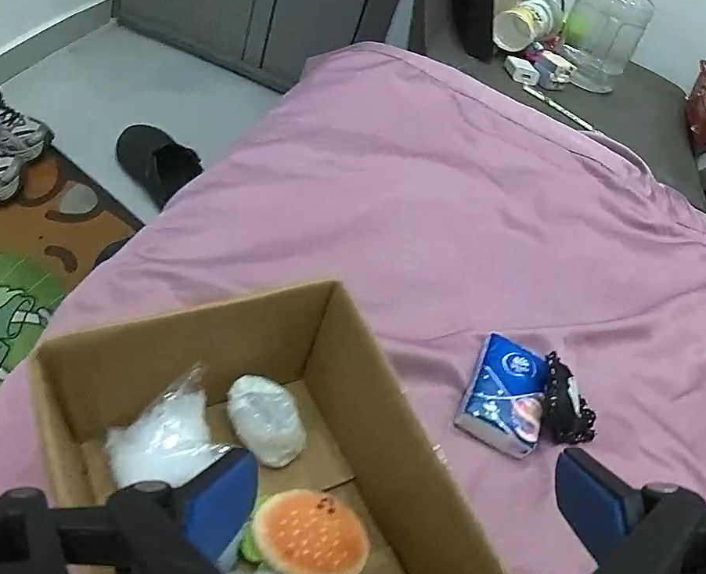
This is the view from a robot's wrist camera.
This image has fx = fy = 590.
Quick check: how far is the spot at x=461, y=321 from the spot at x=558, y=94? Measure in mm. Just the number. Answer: 533
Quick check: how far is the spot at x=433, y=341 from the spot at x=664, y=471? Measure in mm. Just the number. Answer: 198
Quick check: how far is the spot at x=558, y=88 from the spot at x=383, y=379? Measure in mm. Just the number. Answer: 681
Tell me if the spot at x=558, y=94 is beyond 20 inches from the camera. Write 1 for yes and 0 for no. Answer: 1
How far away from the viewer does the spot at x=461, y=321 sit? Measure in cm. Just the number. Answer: 41.5
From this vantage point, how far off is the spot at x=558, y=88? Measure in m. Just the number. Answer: 0.789
